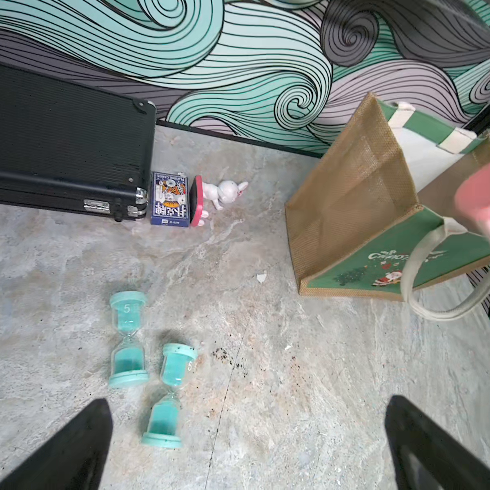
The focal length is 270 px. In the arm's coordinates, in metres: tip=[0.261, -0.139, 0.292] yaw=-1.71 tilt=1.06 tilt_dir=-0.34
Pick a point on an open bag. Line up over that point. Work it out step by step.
Open bag: pixel (345, 203)
Going straight down, the gripper lands at: (166, 424)
Error right in the image ≈ 0.196 m
Error up in the image ≈ 0.252 m
Image right, in the arm's axes = (cos(yaw), sin(yaw)) = (cos(-1.71), sin(-1.71)) = (-0.139, -0.990)
Image up, in the arm's axes = (-sin(yaw), cos(yaw)) = (0.990, -0.139)
Move = error right * image right + error up * image up = 0.196 * (-0.139, -0.990) + 0.252 * (0.990, -0.139) = (0.222, -0.229) m
Target = tip + move = (0.261, -0.139) + (0.222, -0.229) = (0.483, -0.368) m
Distance to move = sqrt(0.222^2 + (-0.229)^2) = 0.319 m
Lined up before moving (within 0.02 m)? 0.319 >= 0.02, so no
